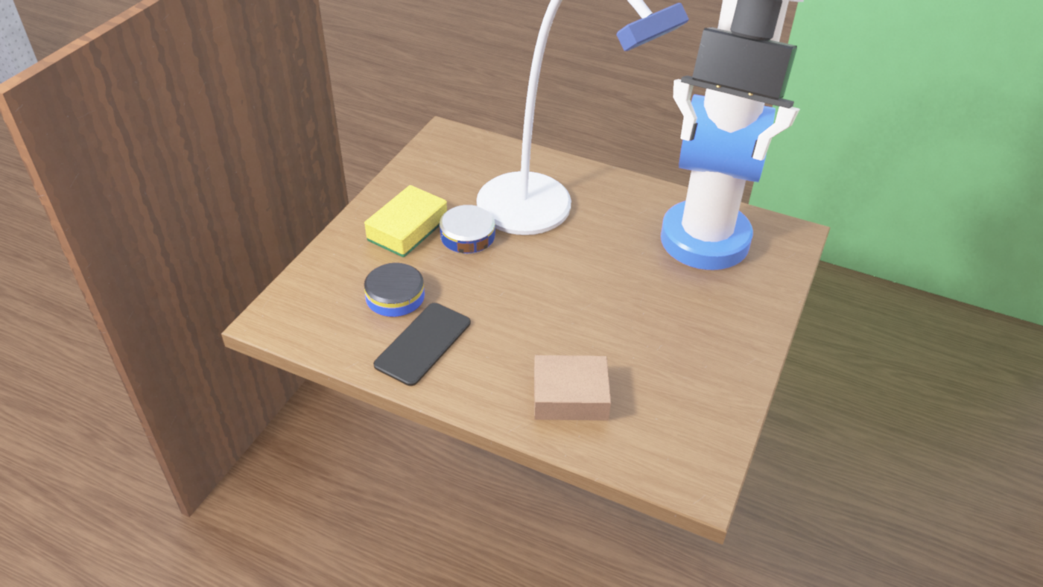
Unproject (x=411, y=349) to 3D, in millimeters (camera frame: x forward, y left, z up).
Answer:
(1225, 150, -77)

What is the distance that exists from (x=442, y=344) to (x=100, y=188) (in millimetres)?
541

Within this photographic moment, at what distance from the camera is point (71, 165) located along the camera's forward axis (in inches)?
47.97

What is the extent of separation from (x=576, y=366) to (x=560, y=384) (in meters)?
0.037

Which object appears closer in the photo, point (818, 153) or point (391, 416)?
point (391, 416)

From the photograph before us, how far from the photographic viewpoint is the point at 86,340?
207.8 centimetres

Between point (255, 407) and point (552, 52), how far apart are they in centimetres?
174.9

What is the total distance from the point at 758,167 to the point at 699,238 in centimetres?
16.7

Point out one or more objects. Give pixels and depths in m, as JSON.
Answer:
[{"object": "sponge", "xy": [405, 221], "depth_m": 1.374}, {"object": "phone", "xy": [422, 344], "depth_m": 1.232}]

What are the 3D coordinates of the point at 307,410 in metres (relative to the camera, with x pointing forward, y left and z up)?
(1.942, 0.464, -0.253)

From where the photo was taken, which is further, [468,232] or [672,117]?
[672,117]

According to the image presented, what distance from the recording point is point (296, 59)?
5.278ft

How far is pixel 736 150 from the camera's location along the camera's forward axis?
4.024ft

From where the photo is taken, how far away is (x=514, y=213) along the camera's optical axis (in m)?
1.425

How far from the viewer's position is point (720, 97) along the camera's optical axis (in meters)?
1.202

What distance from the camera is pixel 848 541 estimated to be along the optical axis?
1.735 meters

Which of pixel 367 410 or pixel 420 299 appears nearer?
pixel 420 299

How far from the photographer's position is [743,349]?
1.247 meters
